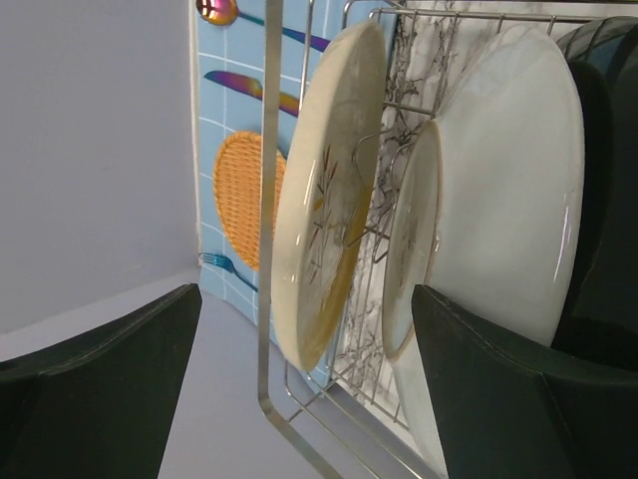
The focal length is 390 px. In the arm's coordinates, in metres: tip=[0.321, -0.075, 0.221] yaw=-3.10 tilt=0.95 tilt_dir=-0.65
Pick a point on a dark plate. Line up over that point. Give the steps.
Dark plate: at (610, 150)
Spot straight below the gripper: (413, 250)
Offset right in the picture ≈ 0.077 m
Offset up in the picture ≈ 0.056 m
Picture right, in the arm's axes = (cos(yaw), sin(yaw)) = (cos(-3.10), sin(-3.10)) = (-0.999, -0.042)
Picture up, in the arm's axes = (-sin(yaw), cos(yaw)) = (0.042, -0.999)
Move = offset right × picture right + offset up × picture up = 0.077 × (-0.999, -0.042) + 0.056 × (0.042, -0.999) = (-0.075, -0.059) m
Target = tip + move = (0.321, -0.075) + (-0.075, -0.059) = (0.246, -0.134) m
Distance to move = √((-0.075)² + (-0.059)²) = 0.095 m
Already lined up (within 0.02 m)? 0.095 ≥ 0.02, so no
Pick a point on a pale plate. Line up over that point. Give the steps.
Pale plate: at (508, 180)
Spot straight below the gripper: (413, 250)
Offset right in the picture ≈ 0.053 m
Offset up in the picture ≈ 0.045 m
Picture right, in the arm's axes = (cos(yaw), sin(yaw)) = (cos(-3.10), sin(-3.10)) = (-0.999, -0.042)
Picture up, in the arm's axes = (-sin(yaw), cos(yaw)) = (0.042, -0.999)
Move = offset right × picture right + offset up × picture up = 0.053 × (-0.999, -0.042) + 0.045 × (0.042, -0.999) = (-0.051, -0.047) m
Target = tip + move = (0.321, -0.075) + (-0.051, -0.047) = (0.270, -0.122) m
Distance to move = √((-0.051)² + (-0.047)²) = 0.069 m
Already lined up (within 0.02 m)? 0.069 ≥ 0.02, so no
